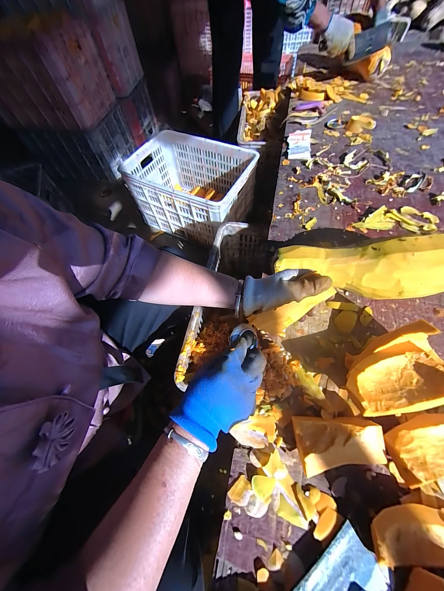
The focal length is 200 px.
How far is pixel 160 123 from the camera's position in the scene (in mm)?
1714

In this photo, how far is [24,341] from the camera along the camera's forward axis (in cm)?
19.5

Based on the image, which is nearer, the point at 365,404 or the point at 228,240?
the point at 365,404

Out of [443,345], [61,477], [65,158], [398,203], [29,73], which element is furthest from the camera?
[65,158]

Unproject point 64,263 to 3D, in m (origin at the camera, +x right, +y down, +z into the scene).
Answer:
(-0.177, -0.036, 0.230)

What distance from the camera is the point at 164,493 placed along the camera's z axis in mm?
213

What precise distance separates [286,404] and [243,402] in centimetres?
15.0

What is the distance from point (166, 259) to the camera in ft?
1.049

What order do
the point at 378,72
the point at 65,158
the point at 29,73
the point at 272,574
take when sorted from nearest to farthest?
the point at 272,574, the point at 29,73, the point at 378,72, the point at 65,158

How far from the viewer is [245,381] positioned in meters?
0.249

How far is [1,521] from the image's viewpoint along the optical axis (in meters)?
0.163

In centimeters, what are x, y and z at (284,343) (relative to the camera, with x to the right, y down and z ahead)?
(12.6, 9.8, 41.2)

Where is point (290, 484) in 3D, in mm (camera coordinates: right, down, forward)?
(104, 288, 311)

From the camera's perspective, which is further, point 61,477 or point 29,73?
point 29,73

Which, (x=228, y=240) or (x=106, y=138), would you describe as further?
(x=106, y=138)

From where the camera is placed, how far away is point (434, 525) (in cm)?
26.5

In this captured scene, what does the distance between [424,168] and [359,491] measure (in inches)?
34.52

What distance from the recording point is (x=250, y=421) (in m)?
0.347

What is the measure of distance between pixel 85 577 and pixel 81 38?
1598 millimetres

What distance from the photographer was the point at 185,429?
240 mm

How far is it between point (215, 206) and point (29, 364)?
0.687 metres

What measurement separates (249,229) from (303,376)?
464 mm

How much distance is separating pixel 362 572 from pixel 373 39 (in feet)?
5.472
